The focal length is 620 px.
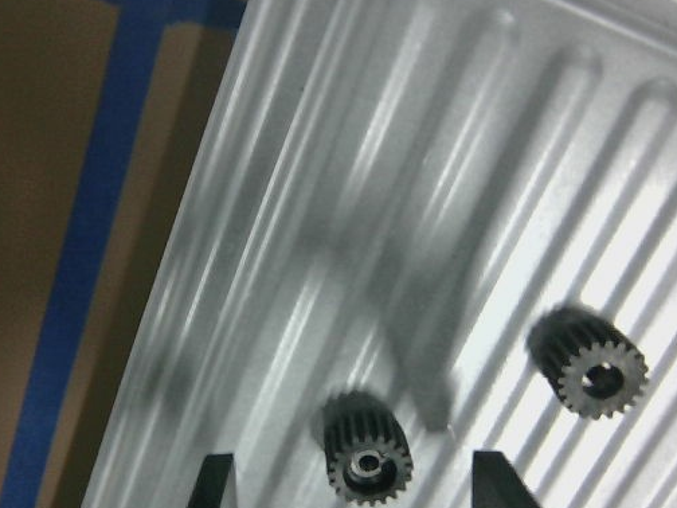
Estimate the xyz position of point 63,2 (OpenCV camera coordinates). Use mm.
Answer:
(-59, -54, 131)

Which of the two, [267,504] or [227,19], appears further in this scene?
[267,504]

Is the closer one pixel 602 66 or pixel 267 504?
pixel 602 66

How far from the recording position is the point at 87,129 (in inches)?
5.48

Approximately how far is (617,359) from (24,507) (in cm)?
15.9

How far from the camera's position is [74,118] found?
5.45 inches

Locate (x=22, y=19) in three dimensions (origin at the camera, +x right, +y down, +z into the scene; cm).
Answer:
(-6.8, -5.1, 13.2)

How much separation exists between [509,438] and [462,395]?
0.018 metres

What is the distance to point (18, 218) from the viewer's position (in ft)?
0.473

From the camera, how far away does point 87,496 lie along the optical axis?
0.167m

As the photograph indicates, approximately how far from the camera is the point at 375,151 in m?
0.143

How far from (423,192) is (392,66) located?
2.9 cm

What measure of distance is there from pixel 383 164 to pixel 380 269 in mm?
25

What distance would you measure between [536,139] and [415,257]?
0.125ft

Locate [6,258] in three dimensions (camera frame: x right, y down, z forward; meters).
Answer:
(-0.080, 0.001, 0.147)

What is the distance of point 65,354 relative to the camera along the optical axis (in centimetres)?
15.5

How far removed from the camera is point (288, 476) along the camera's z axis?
0.167 m

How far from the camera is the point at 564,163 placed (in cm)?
14.6

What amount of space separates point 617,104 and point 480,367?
0.229 feet

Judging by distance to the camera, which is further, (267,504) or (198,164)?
(267,504)

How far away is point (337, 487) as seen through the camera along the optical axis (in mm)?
155
